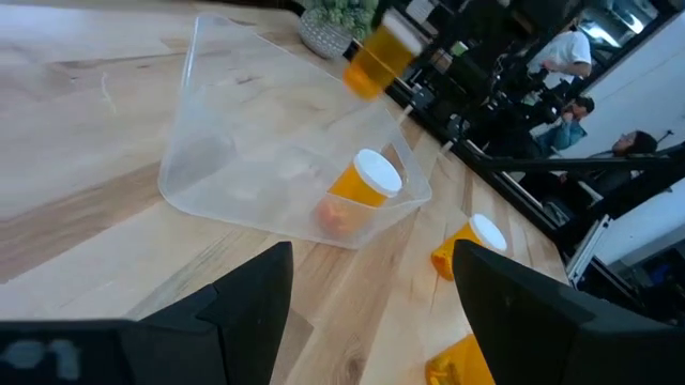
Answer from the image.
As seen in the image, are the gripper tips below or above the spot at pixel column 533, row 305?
In the image, the gripper tips are above the spot at pixel column 533, row 305.
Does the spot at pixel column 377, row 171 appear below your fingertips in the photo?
No.
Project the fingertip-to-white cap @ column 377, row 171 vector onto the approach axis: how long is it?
Still 17.0 cm.
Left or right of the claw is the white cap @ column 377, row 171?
Pretty sure it's right.
